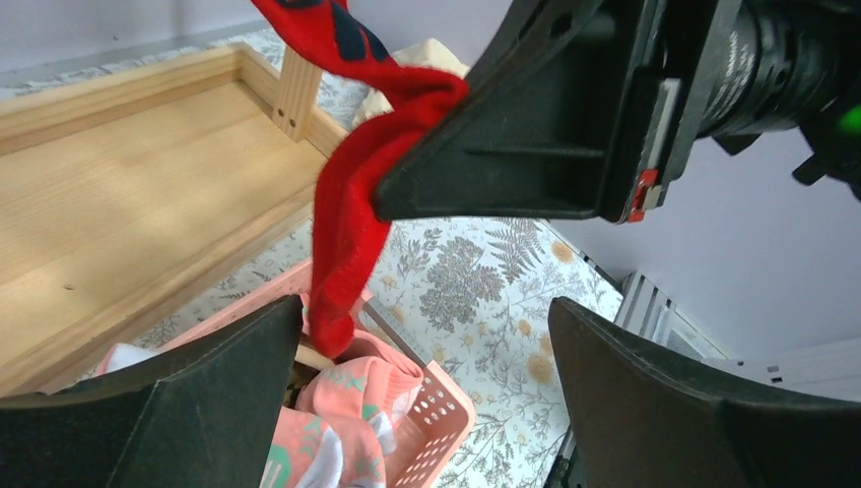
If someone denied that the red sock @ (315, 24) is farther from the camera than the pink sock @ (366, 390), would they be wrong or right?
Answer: right
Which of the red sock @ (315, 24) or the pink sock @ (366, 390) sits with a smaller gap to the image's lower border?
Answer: the pink sock
